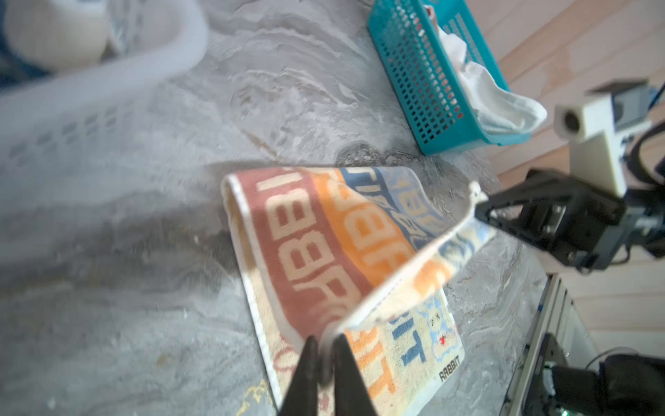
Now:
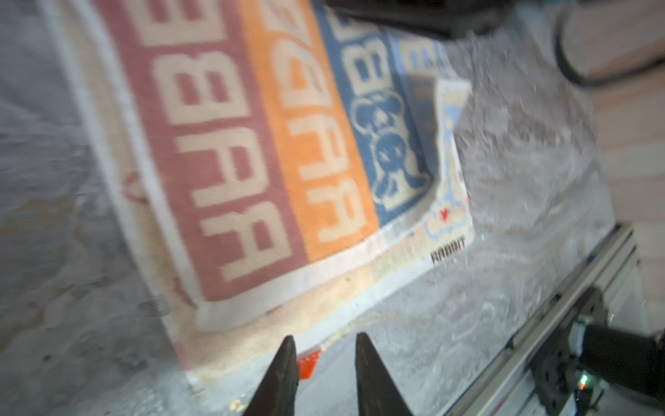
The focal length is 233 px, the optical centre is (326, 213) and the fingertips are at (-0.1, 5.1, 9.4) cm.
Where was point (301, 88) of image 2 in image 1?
[367, 235]
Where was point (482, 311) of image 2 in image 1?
[483, 379]
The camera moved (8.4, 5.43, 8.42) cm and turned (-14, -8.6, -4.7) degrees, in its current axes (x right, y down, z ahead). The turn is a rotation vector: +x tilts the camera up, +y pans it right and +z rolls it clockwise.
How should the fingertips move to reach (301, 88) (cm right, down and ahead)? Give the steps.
Same point in image 1: (367, 235)
Lens distortion: small, but non-square pixels can throw off triangulation
Depth ≈ 15.3 cm
Right of the camera ≈ -1.6 cm
Down from the camera ≈ -7.7 cm
Offset = (right, down, depth) - fingertips = (-1.6, -7.7, 15.3) - (-0.1, 5.1, 9.4) = (-1.5, -12.8, 5.9) cm
Would closing now pinch that exact spot? no
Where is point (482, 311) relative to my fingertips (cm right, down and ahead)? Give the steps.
Same point in image 1: (483, 379)
Lens distortion: small, but non-square pixels can throw off triangulation
Depth ≈ 23.4 cm
Right of the camera ≈ 15.7 cm
Down from the camera ≈ 9.2 cm
Offset = (right, down, depth) - fingertips = (15.7, 9.2, 23.4) - (-0.1, 5.1, 9.4) = (15.8, 4.1, 14.0) cm
Would closing now pinch that exact spot? no
